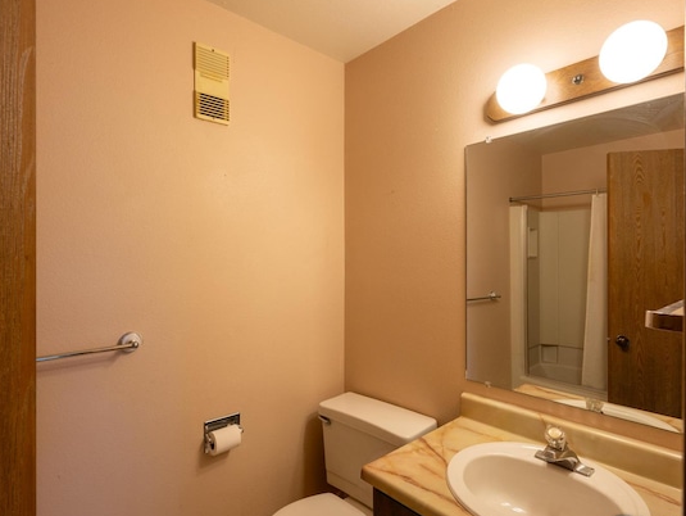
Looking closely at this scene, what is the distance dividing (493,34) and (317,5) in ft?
2.25

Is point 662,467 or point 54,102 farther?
point 54,102

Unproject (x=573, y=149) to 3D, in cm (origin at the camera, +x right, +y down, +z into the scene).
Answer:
(74, -35, 117)

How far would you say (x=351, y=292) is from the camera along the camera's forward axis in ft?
6.20

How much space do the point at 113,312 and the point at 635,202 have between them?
1676 mm

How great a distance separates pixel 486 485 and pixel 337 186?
4.57ft

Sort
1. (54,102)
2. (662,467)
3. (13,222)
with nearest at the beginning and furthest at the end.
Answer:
(13,222), (662,467), (54,102)

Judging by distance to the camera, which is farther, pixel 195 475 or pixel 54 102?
pixel 195 475

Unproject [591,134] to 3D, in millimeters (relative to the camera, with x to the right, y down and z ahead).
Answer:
(770, -382, 1129)

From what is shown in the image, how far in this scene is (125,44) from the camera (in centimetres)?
128

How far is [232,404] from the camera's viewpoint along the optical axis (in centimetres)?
153

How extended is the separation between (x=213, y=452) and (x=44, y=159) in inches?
45.2

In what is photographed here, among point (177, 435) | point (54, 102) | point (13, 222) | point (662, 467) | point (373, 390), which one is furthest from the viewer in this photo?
point (373, 390)

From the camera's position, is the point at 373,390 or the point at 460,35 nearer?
the point at 460,35

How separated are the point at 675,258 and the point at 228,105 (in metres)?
1.57

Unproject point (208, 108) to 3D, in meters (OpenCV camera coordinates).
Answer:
(-0.52, -0.58, 1.45)

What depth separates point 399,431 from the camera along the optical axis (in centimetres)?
141

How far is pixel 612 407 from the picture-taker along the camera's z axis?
109 cm

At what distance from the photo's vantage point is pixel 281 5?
1.47 meters

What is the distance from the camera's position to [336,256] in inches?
74.7

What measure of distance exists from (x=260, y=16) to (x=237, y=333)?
132 centimetres

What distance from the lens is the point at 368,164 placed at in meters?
1.79

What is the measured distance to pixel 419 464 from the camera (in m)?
1.09
